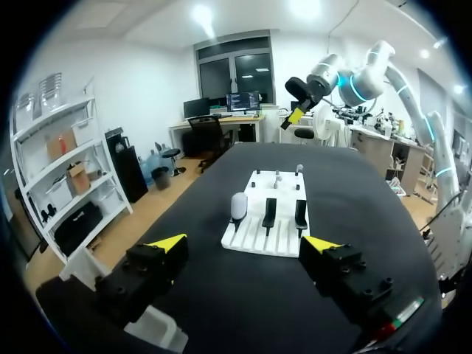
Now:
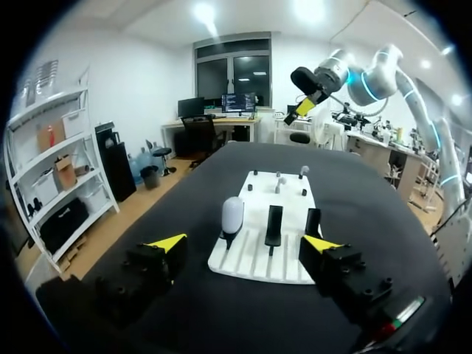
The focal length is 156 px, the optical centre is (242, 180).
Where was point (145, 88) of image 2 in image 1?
[150, 92]
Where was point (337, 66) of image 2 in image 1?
[327, 72]
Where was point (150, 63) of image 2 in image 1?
[153, 68]
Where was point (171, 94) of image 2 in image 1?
[176, 95]
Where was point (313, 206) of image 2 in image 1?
[304, 198]
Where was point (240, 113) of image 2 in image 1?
[244, 111]
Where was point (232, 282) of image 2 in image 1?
[239, 254]
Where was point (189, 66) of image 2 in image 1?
[192, 67]
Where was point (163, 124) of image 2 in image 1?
[170, 125]
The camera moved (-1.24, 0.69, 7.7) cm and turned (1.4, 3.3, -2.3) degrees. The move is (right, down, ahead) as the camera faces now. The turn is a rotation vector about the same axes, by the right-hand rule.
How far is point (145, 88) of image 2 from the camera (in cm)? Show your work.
Same point in image 1: (150, 92)
Lens distortion: too large to triangulate
Depth ≈ 180.3 cm
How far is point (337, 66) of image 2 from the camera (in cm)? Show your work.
Same point in image 1: (327, 72)
Lens distortion: too large to triangulate
Depth ≈ 29.0 cm
